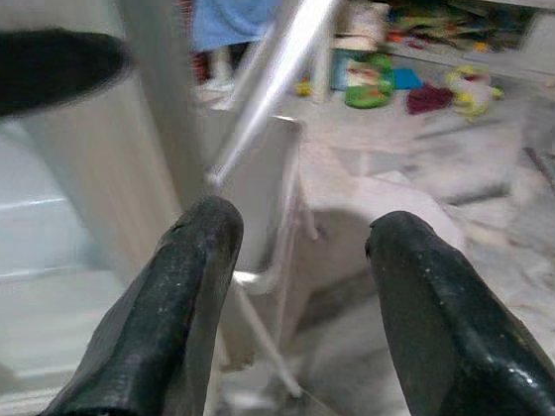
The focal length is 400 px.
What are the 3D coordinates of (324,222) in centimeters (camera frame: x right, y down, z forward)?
(11.9, 3.7, 102.8)

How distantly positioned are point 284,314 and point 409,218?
81.3 cm

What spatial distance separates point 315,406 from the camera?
2.512ft

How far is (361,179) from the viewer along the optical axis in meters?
1.127

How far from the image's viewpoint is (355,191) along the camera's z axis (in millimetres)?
1098

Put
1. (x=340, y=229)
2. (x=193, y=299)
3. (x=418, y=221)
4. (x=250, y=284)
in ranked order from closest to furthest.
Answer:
(x=193, y=299), (x=418, y=221), (x=250, y=284), (x=340, y=229)

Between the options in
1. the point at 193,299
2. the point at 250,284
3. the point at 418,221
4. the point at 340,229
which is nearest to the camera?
the point at 193,299

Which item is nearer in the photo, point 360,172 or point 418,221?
point 418,221

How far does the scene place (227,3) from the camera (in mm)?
1193

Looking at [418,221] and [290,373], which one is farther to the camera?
[290,373]

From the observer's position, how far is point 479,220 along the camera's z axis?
1.025 meters

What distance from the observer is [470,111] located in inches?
50.82

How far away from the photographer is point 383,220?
105 millimetres

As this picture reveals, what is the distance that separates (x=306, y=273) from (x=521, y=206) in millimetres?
596

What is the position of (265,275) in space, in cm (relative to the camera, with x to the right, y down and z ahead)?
(-1.6, 8.5, 50.1)

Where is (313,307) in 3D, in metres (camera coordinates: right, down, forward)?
(0.079, 0.218, 0.885)

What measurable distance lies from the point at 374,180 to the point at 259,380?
612 millimetres

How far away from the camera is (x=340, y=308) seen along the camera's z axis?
2.899 ft

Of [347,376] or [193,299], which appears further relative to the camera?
[347,376]

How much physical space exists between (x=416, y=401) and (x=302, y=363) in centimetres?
79.5

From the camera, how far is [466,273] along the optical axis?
0.226ft

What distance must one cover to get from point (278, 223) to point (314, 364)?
1.304 ft

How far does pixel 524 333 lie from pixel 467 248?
100.0 cm
